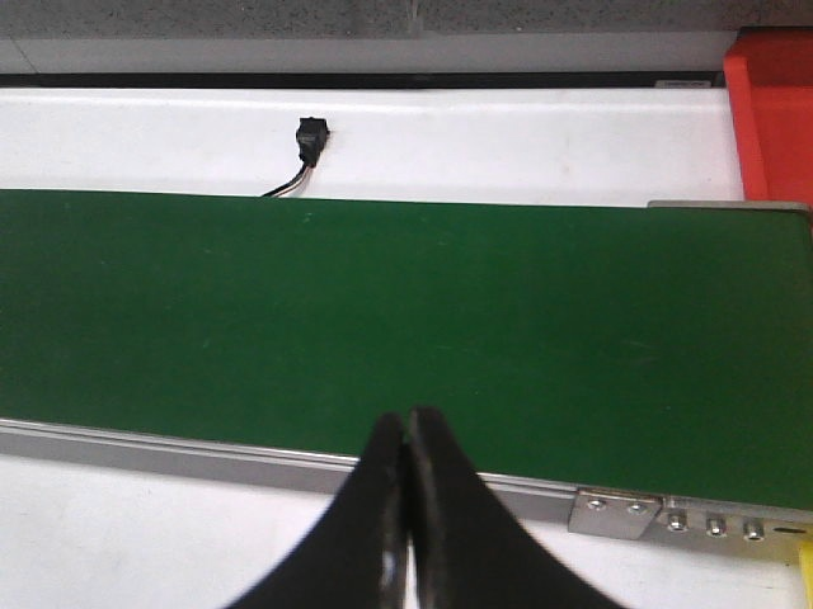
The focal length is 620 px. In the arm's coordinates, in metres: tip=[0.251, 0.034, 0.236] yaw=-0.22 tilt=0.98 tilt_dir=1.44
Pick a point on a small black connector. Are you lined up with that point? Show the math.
Small black connector: at (311, 133)
Going straight down, the gripper lands at: (474, 603)
Error right in the picture ≈ -0.100 m
Error up in the picture ≈ 0.332 m
Picture right, in the arm's axes = (cos(yaw), sin(yaw)) = (cos(-0.22), sin(-0.22)) = (0.976, -0.218)
Picture up, in the arm's axes = (-sin(yaw), cos(yaw)) = (0.218, 0.976)
Move = error right × picture right + error up × picture up = -0.100 × (0.976, -0.218) + 0.332 × (0.218, 0.976) = (-0.025, 0.346) m
Target = tip + move = (0.251, 0.034) + (-0.025, 0.346) = (0.226, 0.380) m
Length of the move = √((-0.025)² + 0.346²) = 0.347 m
Lined up (within 0.02 m)? 0.347 ≥ 0.02, so no
